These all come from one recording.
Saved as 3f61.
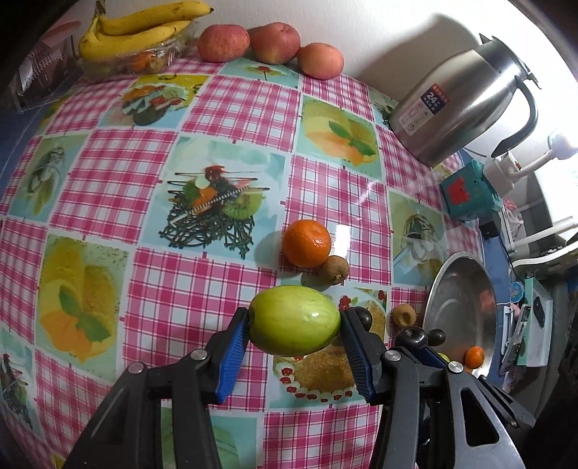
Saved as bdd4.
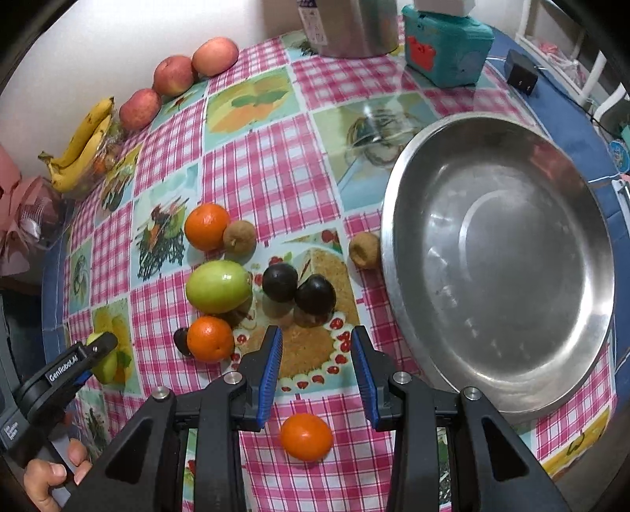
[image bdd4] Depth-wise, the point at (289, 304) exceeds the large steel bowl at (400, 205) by 3.5 centimeters.
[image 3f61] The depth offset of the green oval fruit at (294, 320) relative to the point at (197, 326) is -5.2 centimeters.
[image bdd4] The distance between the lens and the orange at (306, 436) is 12.5 centimeters.
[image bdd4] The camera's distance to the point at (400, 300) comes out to 12.6 centimeters.
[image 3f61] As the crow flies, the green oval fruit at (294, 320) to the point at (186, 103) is 25.4 centimeters.
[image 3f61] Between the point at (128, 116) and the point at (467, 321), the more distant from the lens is the point at (467, 321).
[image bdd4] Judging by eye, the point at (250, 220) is 19.6 centimeters from the camera.
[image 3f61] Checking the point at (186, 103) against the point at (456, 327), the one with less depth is the point at (186, 103).
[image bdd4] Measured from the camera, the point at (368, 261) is 14.7 centimeters away.
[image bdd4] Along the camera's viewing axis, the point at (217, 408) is 5.9 centimeters out.
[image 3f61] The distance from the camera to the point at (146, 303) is 14.3 centimeters.
